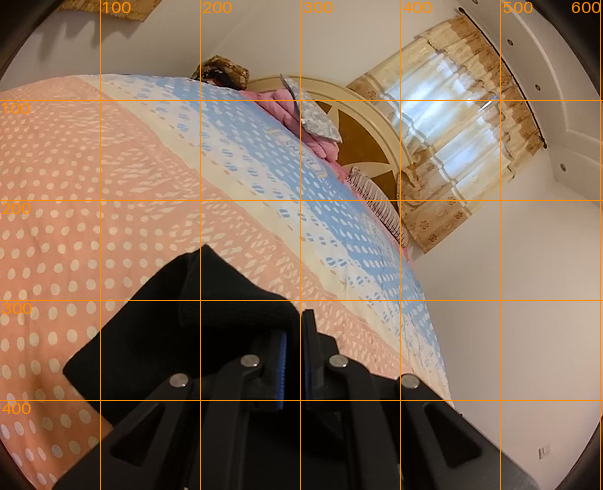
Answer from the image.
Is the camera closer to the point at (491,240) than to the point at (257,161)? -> No
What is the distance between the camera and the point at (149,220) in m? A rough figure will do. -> About 0.21 m
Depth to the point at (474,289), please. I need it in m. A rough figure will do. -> About 1.57 m
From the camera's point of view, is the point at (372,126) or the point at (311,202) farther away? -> The point at (372,126)
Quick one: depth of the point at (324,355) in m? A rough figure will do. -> About 0.08 m
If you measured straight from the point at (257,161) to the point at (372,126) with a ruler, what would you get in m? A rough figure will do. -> About 1.33 m
